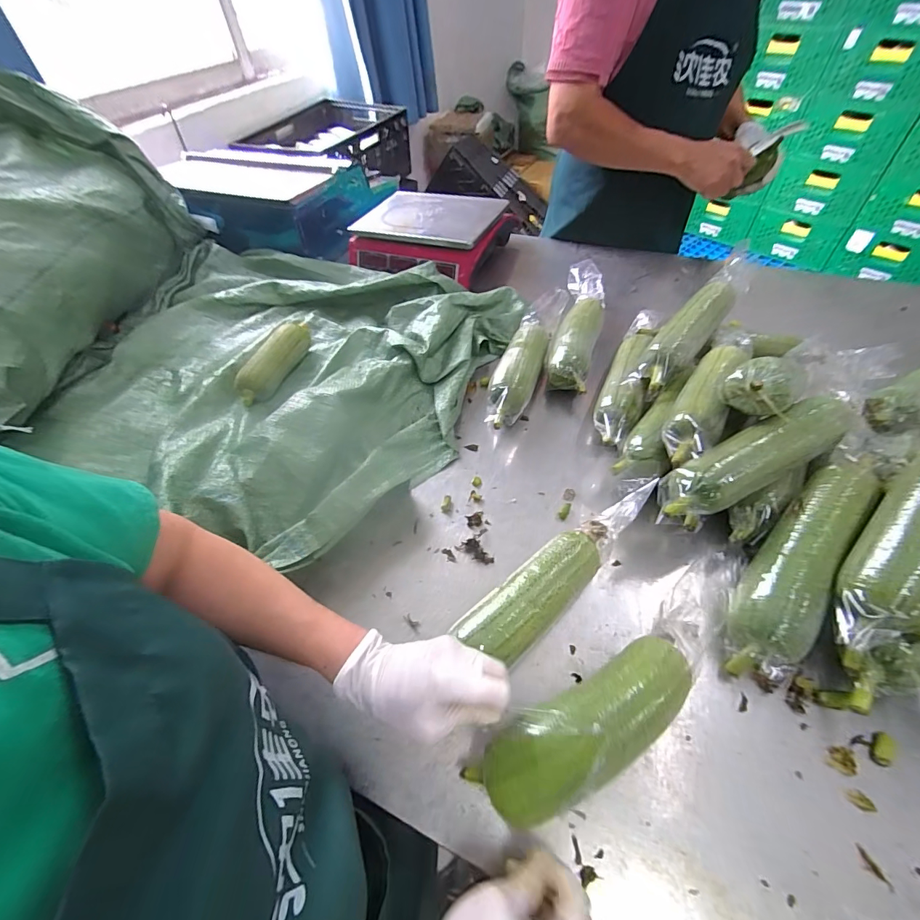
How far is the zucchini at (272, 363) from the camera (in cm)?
71.9
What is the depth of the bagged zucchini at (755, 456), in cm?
44.9
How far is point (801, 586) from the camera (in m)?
0.379
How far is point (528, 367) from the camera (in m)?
0.665
